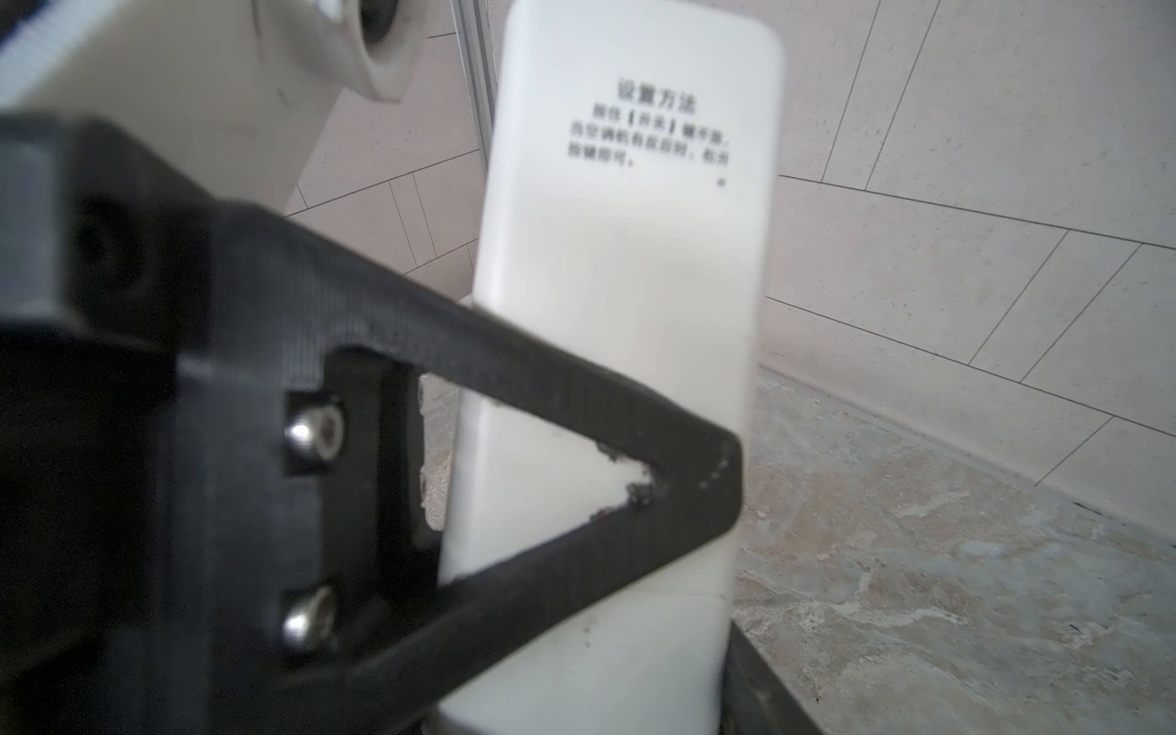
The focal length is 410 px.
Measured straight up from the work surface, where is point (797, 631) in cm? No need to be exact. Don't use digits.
Zero centimetres.
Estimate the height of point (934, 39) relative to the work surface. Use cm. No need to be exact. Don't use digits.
Twenty-nine centimetres.
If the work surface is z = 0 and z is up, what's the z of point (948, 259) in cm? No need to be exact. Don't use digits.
Fifteen centimetres.
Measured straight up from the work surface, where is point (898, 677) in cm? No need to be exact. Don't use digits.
Zero centimetres.
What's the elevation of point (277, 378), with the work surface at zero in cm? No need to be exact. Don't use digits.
Thirty-two centimetres.
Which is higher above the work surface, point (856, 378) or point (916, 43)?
Point (916, 43).
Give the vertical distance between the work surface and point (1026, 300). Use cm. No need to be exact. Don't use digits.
Fourteen centimetres.
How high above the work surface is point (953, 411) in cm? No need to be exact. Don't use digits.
Two centimetres.
